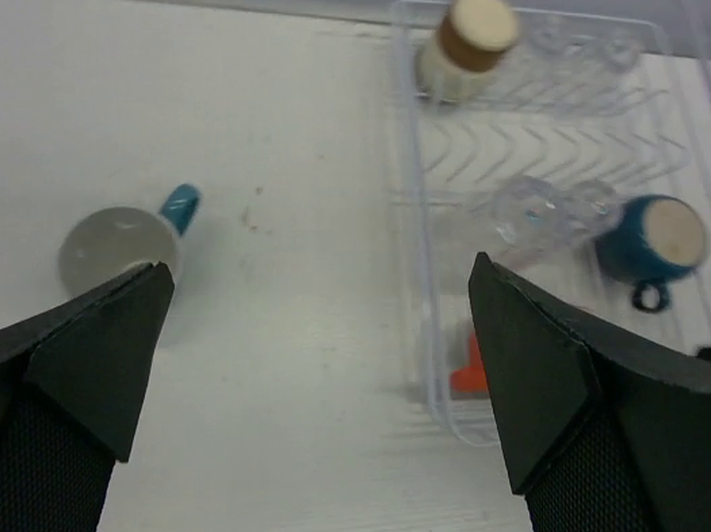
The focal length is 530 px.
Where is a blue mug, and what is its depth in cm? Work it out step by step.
Pixel: (657, 245)
Edge pixels: (625, 282), (687, 205)
Size in pixels = √((687 - 625)² + (282 - 205)²) = 99 px
True size ≈ 8.9 cm
Depth = focal length × true size / size in pixels = 530 × 8.9 / 99 = 47.6 cm
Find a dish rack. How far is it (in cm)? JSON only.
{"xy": [565, 121], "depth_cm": 58.4}
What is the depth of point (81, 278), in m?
0.352
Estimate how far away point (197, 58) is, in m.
0.525
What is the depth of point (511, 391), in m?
0.113
